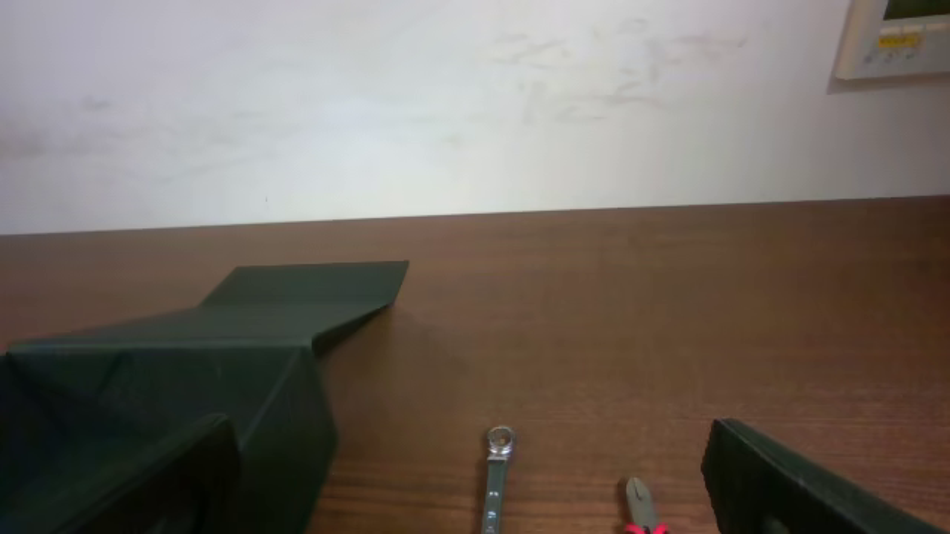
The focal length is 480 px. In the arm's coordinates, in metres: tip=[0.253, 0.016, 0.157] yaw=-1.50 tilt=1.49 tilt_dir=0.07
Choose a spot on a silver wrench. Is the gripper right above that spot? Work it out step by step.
Silver wrench: at (499, 435)
Going straight down, the gripper lands: below the image
Offset right in the image ≈ 0.004 m
Offset up in the image ≈ 0.166 m
Image right, in the arm's axes = (cos(yaw), sin(yaw)) = (cos(-1.50), sin(-1.50)) = (0.071, -0.997)
Image up, in the arm's axes = (-sin(yaw), cos(yaw)) = (0.997, 0.071)
Move = offset right × image right + offset up × image up = 0.004 × (0.071, -0.997) + 0.166 × (0.997, 0.071) = (0.166, 0.008) m
New position = tip + move = (0.253, 0.016) + (0.166, 0.008) = (0.419, 0.024) m
Length of the move = √(0.166² + 0.008²) = 0.166 m
Lined up (within 0.02 m)? 0.166 ≥ 0.02, so no
